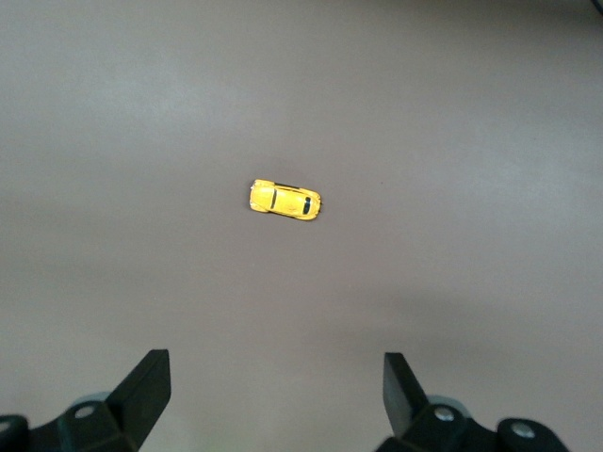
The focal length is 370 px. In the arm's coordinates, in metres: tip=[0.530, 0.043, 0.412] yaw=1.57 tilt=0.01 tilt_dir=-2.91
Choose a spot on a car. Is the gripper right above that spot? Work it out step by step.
Car: pixel (285, 200)
Where the gripper would land: (295, 236)
Error right in the picture ≈ -0.012 m
Error up in the picture ≈ 0.059 m
Picture right, in the arm's axes = (cos(yaw), sin(yaw)) = (cos(1.57), sin(1.57)) = (0.001, 1.000)
Picture up, in the arm's axes = (-sin(yaw), cos(yaw)) = (-1.000, 0.001)
Move = error right * picture right + error up * picture up = -0.012 * (0.001, 1.000) + 0.059 * (-1.000, 0.001) = (-0.059, -0.012) m
Goal = tip + move = (0.530, 0.043) + (-0.059, -0.012) = (0.471, 0.031) m
Length of the move = sqrt((-0.059)^2 + (-0.012)^2) = 0.060 m
Lined up (within 0.02 m)? 0.060 >= 0.02, so no
